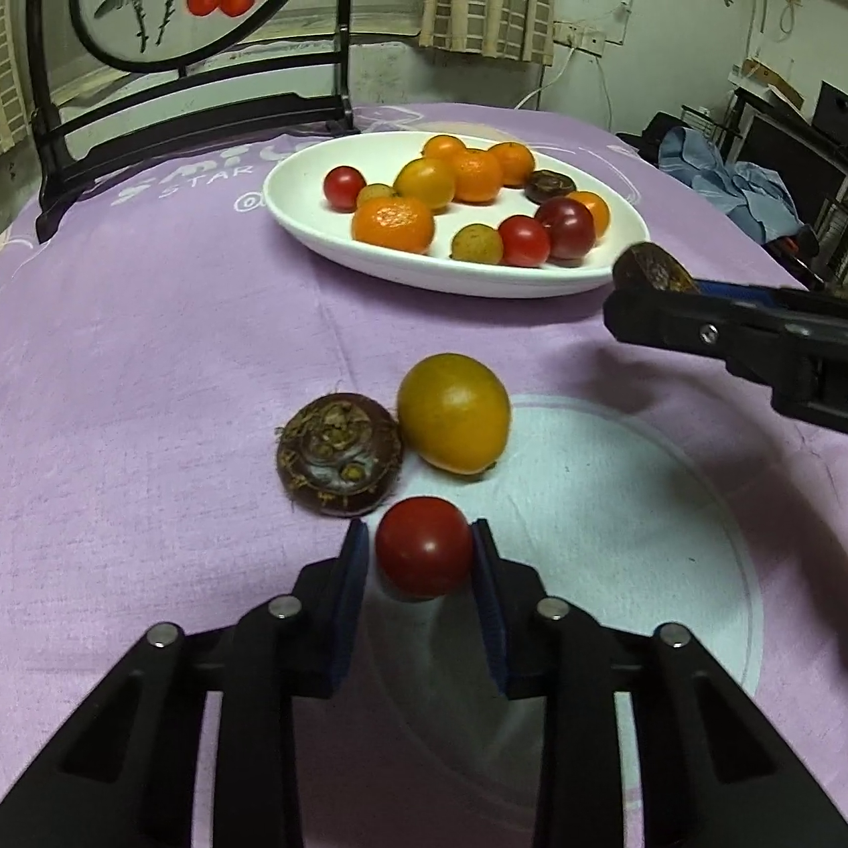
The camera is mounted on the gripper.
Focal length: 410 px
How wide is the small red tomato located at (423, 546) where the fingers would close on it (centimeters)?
roughly 2.6 cm
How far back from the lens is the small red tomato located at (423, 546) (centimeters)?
roughly 10.2 cm
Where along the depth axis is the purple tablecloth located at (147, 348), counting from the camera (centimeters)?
roughly 16.2 cm
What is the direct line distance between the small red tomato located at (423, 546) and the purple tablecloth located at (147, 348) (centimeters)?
roughly 15.7 cm
